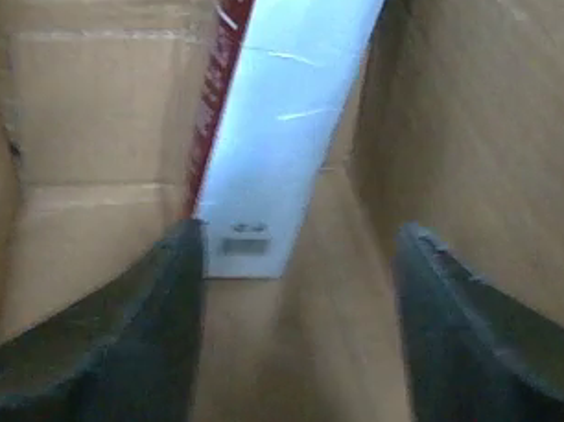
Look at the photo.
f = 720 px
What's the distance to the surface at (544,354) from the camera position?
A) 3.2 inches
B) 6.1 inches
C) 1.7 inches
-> A) 3.2 inches
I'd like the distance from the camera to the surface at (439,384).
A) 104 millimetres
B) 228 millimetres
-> A) 104 millimetres
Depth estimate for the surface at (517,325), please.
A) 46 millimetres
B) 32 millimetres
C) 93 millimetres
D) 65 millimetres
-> C) 93 millimetres
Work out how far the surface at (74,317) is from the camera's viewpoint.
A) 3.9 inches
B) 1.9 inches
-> A) 3.9 inches
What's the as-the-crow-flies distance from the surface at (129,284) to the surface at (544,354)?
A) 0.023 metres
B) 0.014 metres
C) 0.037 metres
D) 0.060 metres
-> D) 0.060 metres
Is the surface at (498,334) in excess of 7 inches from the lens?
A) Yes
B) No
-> B) No
